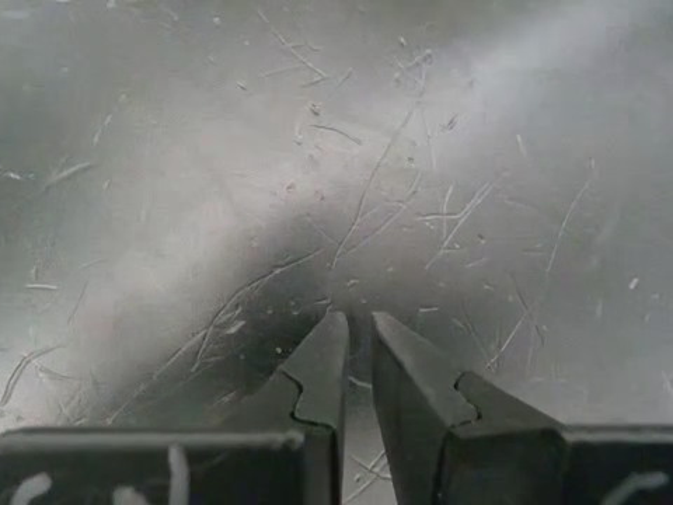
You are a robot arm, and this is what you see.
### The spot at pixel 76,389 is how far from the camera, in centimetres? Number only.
12.0

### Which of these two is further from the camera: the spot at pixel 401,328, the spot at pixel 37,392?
spot at pixel 37,392

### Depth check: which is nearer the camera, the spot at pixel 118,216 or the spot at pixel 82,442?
spot at pixel 82,442

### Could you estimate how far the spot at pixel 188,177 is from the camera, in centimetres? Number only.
12.6

